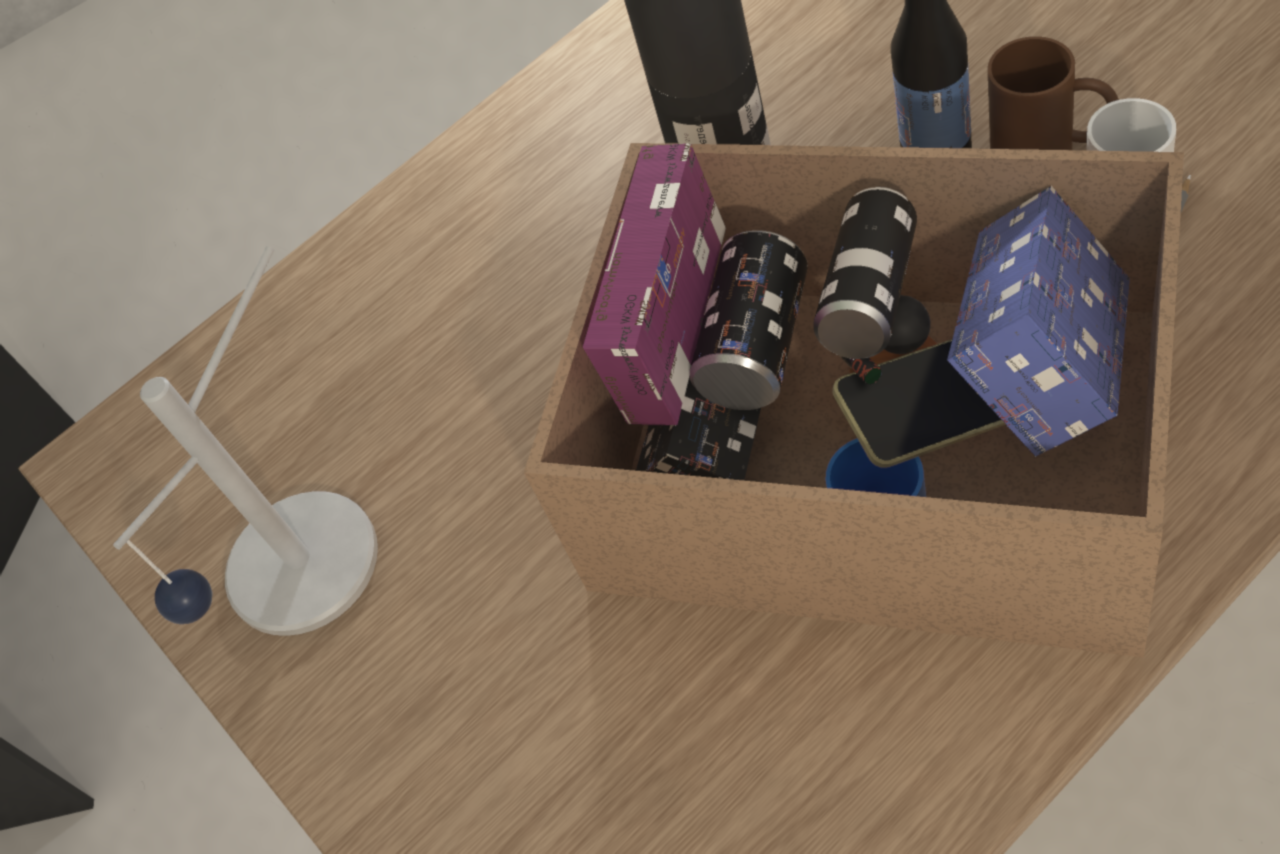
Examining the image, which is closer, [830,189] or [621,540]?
[621,540]

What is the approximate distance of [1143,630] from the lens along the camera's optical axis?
3.075 feet

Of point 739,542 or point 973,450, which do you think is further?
point 973,450

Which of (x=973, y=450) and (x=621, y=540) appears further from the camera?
(x=973, y=450)

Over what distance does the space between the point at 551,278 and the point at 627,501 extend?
37.8 centimetres

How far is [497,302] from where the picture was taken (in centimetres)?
127.8

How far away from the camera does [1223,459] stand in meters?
1.038

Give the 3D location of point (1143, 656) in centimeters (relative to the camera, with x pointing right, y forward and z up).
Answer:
(33.8, 96.8, -15.4)

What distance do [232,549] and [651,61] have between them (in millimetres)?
516

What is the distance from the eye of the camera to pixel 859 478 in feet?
3.395

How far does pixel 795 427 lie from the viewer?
3.709 ft

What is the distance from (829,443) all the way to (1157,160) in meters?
0.313

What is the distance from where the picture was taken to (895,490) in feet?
3.439

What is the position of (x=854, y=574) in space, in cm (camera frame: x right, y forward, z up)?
(14.4, 96.7, -9.9)

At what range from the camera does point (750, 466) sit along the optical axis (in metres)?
1.120

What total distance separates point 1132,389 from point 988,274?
6.97 inches

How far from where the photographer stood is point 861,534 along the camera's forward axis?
919mm
